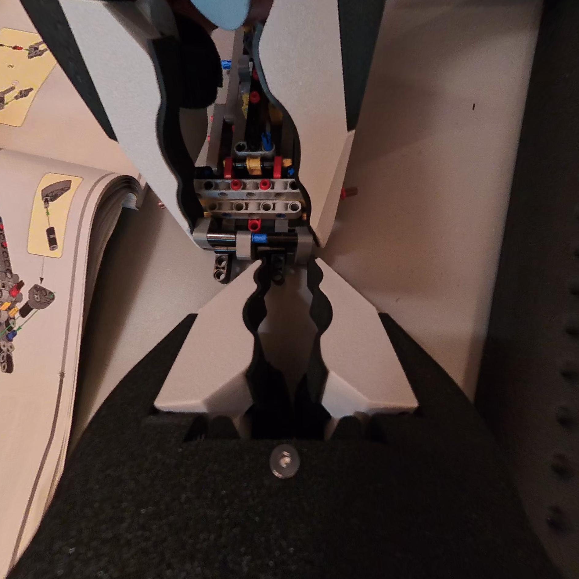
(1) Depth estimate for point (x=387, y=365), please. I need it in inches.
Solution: 2.9
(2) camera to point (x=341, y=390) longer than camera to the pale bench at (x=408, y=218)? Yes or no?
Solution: No.
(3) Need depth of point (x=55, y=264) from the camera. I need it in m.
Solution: 0.132
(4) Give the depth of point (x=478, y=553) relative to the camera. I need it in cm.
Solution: 3.9
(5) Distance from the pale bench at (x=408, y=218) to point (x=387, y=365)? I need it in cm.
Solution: 11.9
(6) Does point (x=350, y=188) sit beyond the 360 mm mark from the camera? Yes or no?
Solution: No.
